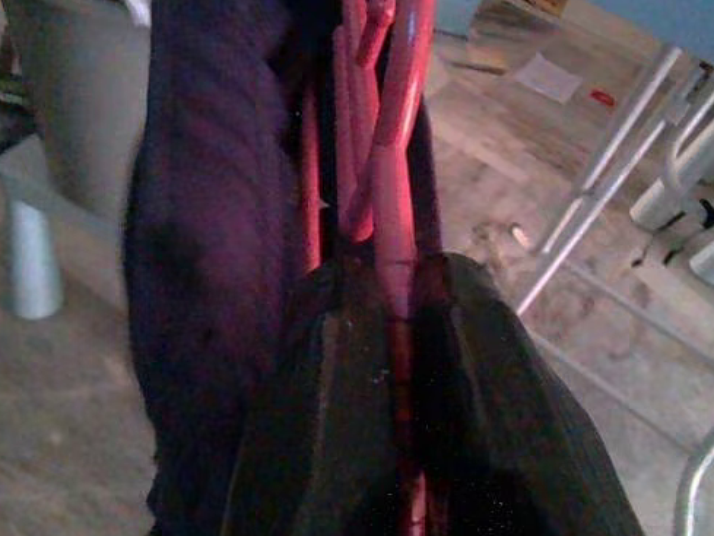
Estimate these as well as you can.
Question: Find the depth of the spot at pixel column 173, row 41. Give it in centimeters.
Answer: 14.0cm

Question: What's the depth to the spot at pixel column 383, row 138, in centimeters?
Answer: 9.2cm

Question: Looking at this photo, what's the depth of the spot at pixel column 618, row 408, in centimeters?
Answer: 103.5cm

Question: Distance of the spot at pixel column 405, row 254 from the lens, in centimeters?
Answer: 8.7cm

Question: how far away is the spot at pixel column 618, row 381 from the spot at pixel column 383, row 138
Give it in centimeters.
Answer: 112.4cm

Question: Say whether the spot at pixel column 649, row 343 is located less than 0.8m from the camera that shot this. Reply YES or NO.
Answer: NO

